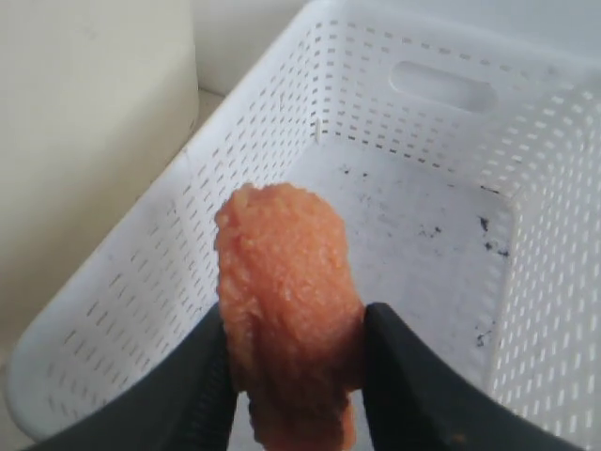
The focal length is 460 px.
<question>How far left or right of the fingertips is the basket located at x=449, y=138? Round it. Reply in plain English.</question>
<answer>About 3 inches to the right.</answer>
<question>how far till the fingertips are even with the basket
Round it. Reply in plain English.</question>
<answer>6 inches in the pointing direction.</answer>
